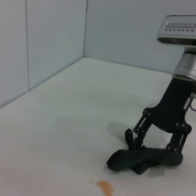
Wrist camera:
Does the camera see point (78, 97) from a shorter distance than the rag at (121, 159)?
No
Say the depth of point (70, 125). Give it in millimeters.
About 580 millimeters
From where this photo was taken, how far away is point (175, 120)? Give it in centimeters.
About 45.5 centimeters
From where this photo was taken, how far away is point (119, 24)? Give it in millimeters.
About 940 millimeters
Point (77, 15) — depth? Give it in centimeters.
About 88.3 centimeters
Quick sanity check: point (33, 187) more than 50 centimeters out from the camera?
No
